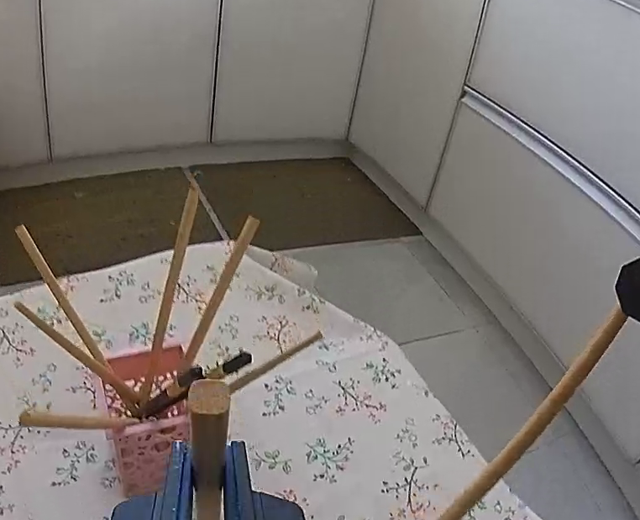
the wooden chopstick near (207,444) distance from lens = 10.9 centimetres.
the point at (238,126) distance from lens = 131.1 centimetres.
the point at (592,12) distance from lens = 71.5 centimetres.
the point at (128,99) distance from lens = 112.0 centimetres.
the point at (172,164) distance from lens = 131.0 centimetres.
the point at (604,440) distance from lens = 82.5 centimetres.
